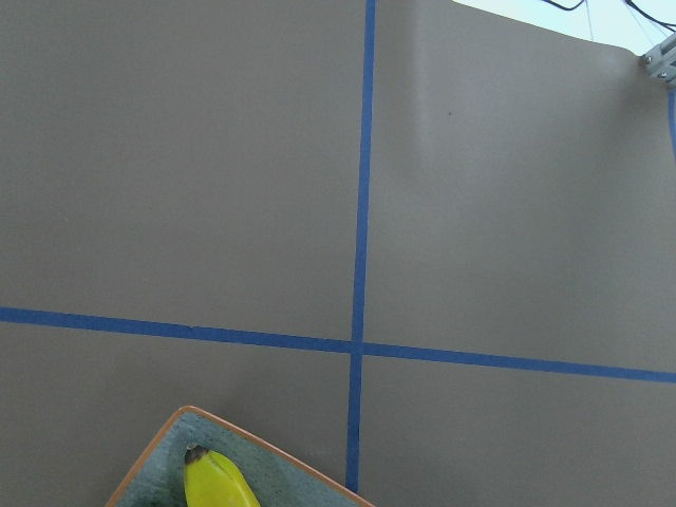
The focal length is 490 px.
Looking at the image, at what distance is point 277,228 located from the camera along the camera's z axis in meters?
0.419

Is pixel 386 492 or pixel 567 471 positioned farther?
pixel 567 471

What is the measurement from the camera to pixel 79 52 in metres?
0.414

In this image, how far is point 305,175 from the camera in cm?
44.1

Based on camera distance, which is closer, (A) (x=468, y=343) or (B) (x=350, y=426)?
(B) (x=350, y=426)

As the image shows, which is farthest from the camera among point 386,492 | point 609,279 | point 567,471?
point 609,279

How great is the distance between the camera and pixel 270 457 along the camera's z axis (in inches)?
12.24

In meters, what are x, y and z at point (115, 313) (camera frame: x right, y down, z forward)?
(-0.165, 0.043, 0.364)

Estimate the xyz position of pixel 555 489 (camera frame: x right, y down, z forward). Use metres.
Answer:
(0.188, 0.202, 0.422)

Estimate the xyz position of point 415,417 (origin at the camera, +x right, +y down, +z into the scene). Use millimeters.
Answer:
(64, 134, 406)

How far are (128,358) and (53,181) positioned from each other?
0.150m

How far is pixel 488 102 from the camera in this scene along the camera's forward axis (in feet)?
1.733

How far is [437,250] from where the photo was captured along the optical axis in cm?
45.8

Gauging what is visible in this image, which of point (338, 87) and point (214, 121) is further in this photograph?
point (338, 87)

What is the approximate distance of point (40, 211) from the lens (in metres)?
0.369

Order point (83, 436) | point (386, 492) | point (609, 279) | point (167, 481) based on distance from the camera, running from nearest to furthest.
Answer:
point (167, 481)
point (83, 436)
point (386, 492)
point (609, 279)

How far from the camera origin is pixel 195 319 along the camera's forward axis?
0.379 meters

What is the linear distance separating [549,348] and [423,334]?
13.1 centimetres

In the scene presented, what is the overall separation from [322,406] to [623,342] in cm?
31.5

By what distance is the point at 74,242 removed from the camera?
369 millimetres

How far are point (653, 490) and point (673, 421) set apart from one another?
0.235ft

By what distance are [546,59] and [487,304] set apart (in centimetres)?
31.7

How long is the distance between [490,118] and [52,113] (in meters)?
0.414
